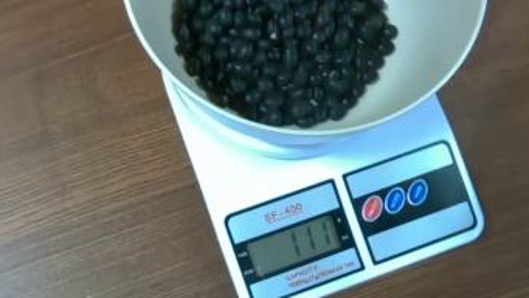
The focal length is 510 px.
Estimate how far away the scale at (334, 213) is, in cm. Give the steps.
Real size ≈ 15.0 cm
Edges: (206, 201), (445, 120)
Size in the image = sqrt((445 - 206)^2 + (201 - 120)^2) = 252 px
Distance = focal length * real size / size in the image = 510 * 15.0 / 252 = 30.4 cm
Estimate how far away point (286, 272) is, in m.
0.29
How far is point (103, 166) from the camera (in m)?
0.31
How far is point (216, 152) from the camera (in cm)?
29.1
